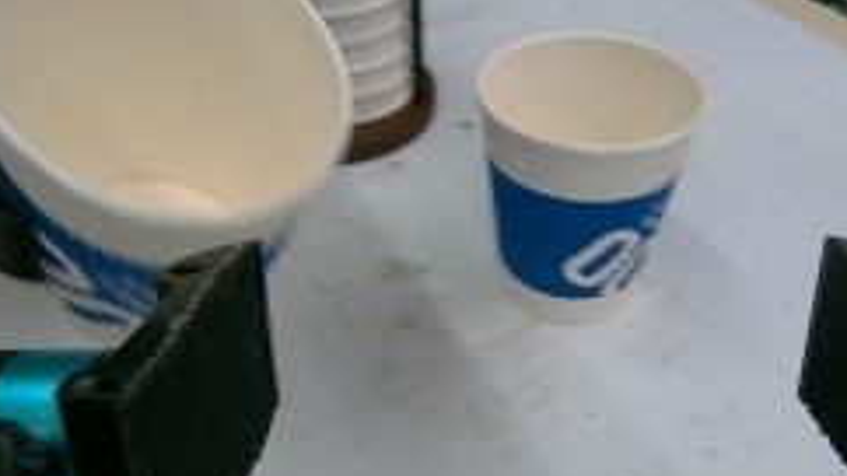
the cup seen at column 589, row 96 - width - 0.06 meters.
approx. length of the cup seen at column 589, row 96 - 0.11 meters.
